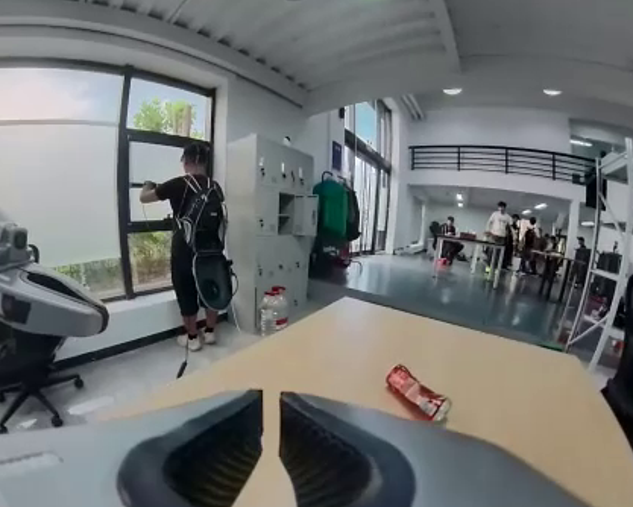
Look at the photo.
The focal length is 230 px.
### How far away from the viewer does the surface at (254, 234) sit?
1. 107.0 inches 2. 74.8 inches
2

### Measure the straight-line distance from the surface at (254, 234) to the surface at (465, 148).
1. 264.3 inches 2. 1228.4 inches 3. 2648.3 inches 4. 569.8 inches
1

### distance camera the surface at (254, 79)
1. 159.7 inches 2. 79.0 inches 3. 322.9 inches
2

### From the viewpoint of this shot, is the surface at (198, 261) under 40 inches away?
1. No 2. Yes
1

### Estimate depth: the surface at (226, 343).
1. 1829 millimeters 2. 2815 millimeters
1

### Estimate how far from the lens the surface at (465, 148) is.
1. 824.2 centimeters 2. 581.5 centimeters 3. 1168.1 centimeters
2

